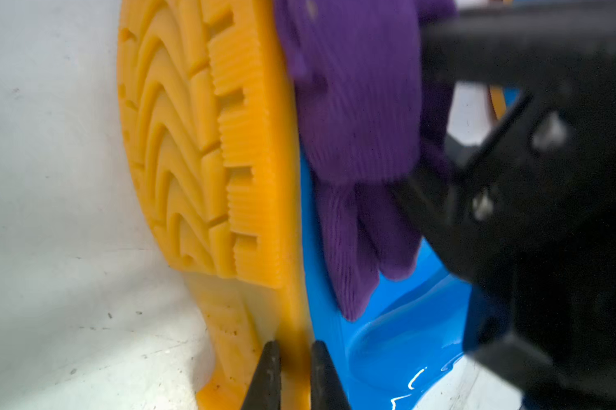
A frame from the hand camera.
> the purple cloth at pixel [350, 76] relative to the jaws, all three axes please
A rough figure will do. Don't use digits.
One centimetre to the right, eight centimetres up, zero centimetres forward
